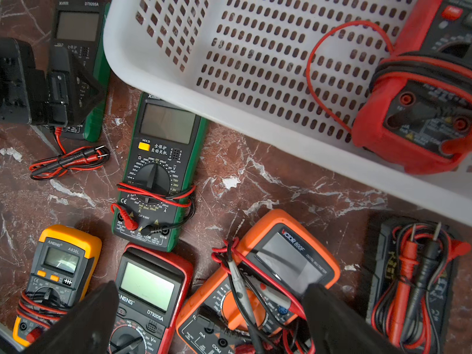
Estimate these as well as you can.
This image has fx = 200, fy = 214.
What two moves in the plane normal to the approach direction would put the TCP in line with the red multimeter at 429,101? right: 6.6 inches / up: 2.7 inches
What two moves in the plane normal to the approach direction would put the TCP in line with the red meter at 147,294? left: 2.9 inches / down: 5.0 inches
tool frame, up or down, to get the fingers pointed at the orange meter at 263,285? down
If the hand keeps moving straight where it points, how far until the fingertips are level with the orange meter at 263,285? 2.3 inches
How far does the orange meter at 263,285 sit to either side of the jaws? right: 1.9 inches
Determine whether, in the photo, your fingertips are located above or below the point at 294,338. above
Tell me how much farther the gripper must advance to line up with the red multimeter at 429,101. 3.9 inches
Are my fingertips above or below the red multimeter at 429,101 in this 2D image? below
